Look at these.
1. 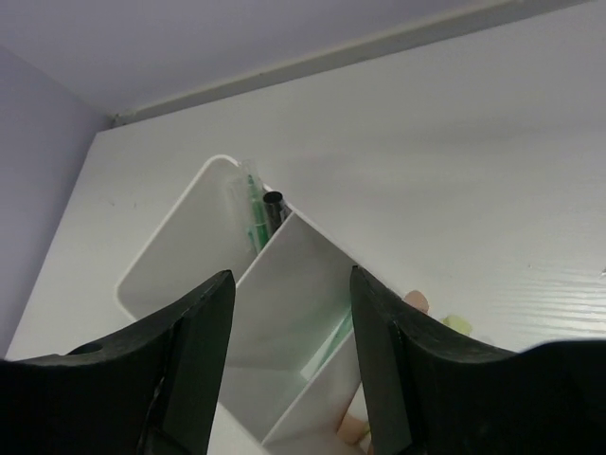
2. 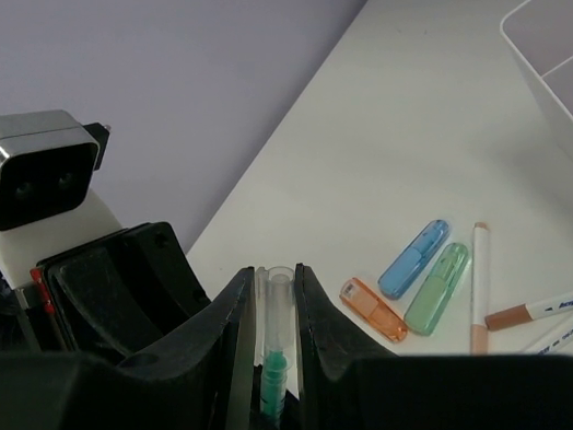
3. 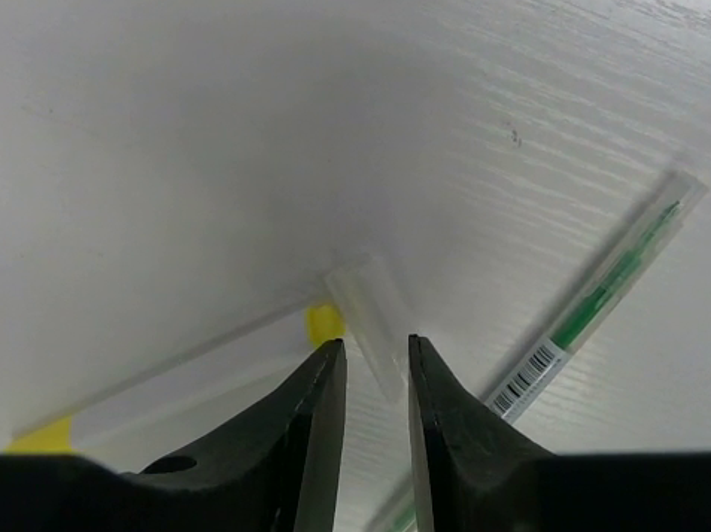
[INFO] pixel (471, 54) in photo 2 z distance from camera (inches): 19.4
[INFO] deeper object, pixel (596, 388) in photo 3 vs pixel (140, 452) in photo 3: pixel (140, 452) in photo 3
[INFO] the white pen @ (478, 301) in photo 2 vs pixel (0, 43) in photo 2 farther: pixel (0, 43) in photo 2
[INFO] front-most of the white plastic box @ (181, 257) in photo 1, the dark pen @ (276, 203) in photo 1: dark pen
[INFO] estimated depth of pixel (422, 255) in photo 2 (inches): 15.4
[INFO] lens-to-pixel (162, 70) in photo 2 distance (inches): 24.5
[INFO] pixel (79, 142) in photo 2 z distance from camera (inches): 6.9
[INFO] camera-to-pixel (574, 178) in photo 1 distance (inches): 8.8
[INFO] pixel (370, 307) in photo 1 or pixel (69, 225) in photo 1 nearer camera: pixel (370, 307) in photo 1
